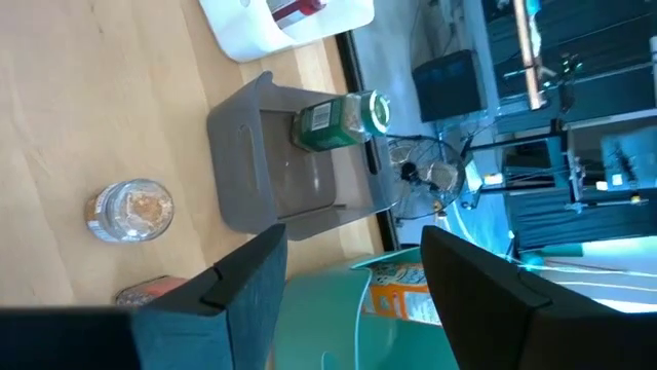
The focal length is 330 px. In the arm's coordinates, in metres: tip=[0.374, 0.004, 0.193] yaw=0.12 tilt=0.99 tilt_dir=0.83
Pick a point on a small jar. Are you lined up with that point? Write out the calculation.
Small jar: pixel (128, 212)
Where the gripper would land if lowered straight down: (125, 246)
Gap right in the image ≈ -0.019 m
Gap up in the image ≈ 0.019 m
Image right, in the arm's axes = (cos(yaw), sin(yaw)) = (cos(0.12), sin(0.12)) = (0.993, 0.120)
Image up, in the arm's axes = (-sin(yaw), cos(yaw)) = (-0.120, 0.993)
Move = gap right × image right + gap up × image up = -0.019 × (0.993, 0.120) + 0.019 × (-0.120, 0.993) = (-0.021, 0.017) m
Goal = tip + move = (0.374, 0.004) + (-0.021, 0.017) = (0.353, 0.021) m
Length of the move = √((-0.021)² + 0.017²) = 0.027 m
Lined up (within 0.02 m)? 0.027 ≥ 0.02, so no
